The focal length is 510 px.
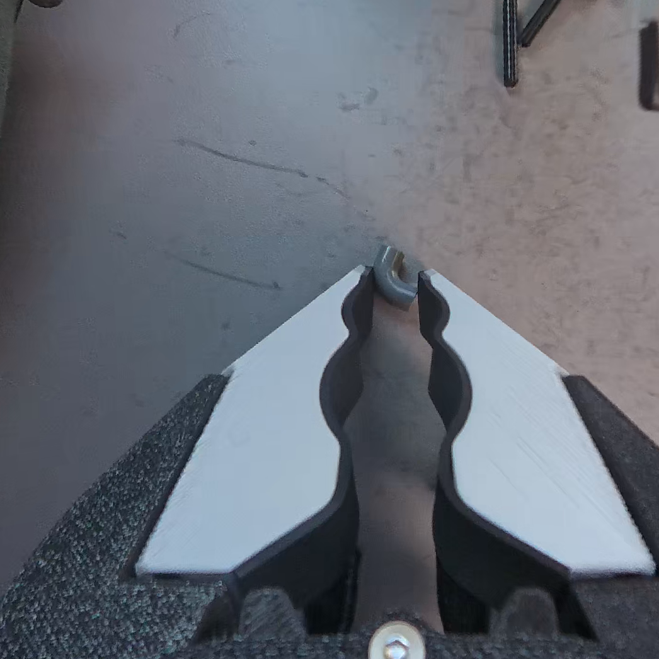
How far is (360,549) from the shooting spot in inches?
5.68

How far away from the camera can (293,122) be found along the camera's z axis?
16.6 cm

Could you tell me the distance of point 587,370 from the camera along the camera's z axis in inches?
5.59

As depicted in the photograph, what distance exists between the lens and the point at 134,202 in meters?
0.169

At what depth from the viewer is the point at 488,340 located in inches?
3.97

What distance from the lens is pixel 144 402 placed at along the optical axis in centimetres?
15.9

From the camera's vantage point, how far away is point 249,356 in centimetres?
10.3

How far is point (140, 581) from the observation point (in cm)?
6.6
